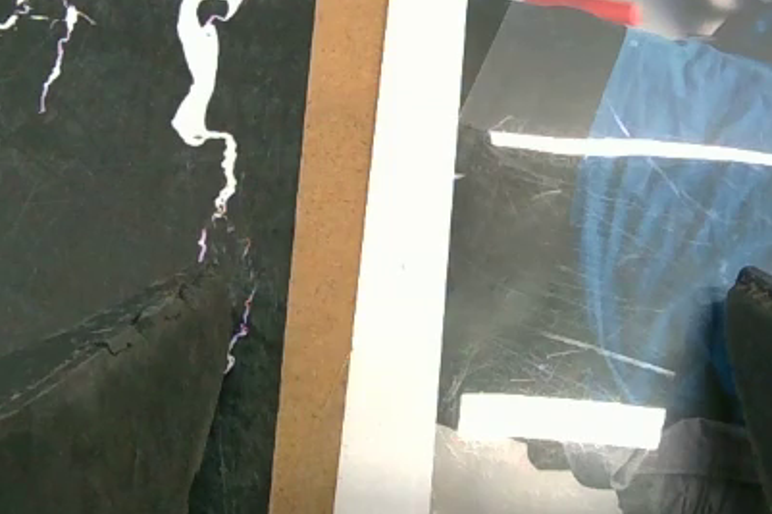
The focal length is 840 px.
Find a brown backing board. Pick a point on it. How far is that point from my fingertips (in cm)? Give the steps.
Where the fingertips would meet: pixel (476, 282), depth ≈ 14.9 cm
Brown backing board: pixel (308, 445), depth ≈ 14.2 cm
Ahead = object depth − fingertip depth = 14.2 − 14.9 = -0.7 cm
Right of the fingertips ≈ -2.8 cm
Down from the fingertips ≈ 2.7 cm
Straight-line distance = √(ahead² + right² + down²) = √((-0.7)² + (-2.8)² + 2.7²) = 4.0 cm
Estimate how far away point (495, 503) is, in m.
0.139
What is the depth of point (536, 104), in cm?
16.7
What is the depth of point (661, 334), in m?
0.150
